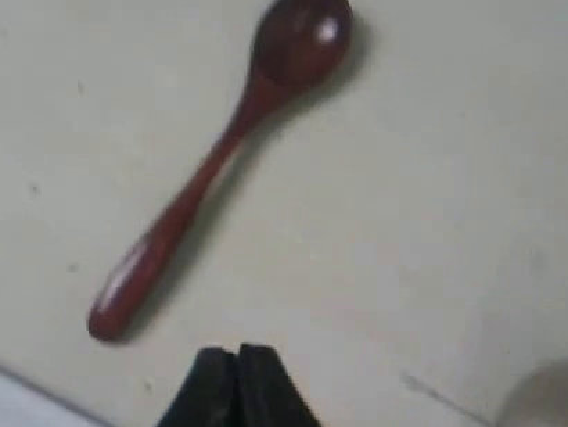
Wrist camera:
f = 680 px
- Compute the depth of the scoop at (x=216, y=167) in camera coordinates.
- 28.9 cm.
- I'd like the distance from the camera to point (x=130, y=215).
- 28.2 cm.
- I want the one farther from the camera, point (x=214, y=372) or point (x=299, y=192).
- Point (x=299, y=192).
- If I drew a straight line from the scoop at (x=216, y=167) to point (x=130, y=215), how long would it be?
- 4.2 cm.
